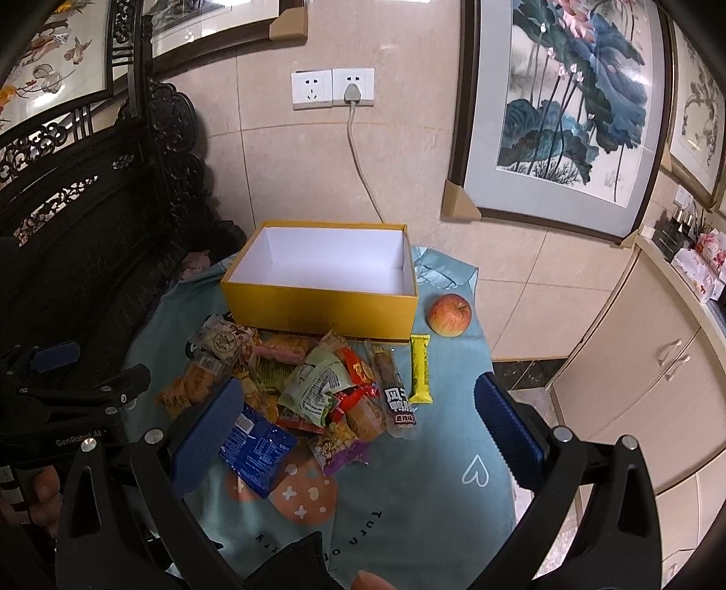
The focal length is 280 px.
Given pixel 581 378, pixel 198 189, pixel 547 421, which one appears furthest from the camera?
pixel 547 421

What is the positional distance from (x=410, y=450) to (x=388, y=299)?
224mm

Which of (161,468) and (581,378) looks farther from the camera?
(581,378)

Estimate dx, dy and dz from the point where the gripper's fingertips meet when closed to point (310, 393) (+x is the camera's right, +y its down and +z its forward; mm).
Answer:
(-64, 87, 209)

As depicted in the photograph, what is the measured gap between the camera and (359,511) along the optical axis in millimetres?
277

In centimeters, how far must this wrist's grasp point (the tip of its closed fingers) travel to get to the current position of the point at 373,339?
35.7

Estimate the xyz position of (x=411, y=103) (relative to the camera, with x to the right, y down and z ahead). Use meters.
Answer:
(0.107, -0.397, 0.468)

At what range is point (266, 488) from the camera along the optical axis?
28.9 cm

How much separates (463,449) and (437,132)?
1.950 ft

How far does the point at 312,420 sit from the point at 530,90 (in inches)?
28.37

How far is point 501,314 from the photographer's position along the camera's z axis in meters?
0.851

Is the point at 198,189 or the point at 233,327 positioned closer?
the point at 233,327

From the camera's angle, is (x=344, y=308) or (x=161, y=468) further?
(x=344, y=308)

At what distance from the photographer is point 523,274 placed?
2.411 feet

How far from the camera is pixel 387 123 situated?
1.649ft

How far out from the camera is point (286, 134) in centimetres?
52.4

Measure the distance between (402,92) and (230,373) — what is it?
0.621 metres

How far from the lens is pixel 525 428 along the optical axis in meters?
0.069

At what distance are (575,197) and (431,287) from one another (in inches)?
18.38

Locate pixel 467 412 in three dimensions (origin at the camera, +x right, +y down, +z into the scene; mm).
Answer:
(166, 179, 384)

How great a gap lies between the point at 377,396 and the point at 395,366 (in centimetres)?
7.4

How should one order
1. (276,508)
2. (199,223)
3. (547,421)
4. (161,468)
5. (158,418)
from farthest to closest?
(547,421) → (199,223) → (158,418) → (276,508) → (161,468)

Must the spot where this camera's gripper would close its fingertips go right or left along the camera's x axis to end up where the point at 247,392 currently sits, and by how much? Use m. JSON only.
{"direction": "left", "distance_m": 0.155}

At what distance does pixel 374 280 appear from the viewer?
2.022 ft

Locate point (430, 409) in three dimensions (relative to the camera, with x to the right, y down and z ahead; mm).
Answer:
(109, 173, 395)

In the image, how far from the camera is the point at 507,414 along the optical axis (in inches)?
3.12

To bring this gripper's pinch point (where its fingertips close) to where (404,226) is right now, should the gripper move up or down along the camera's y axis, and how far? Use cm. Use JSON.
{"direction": "up", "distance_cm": 18.2}
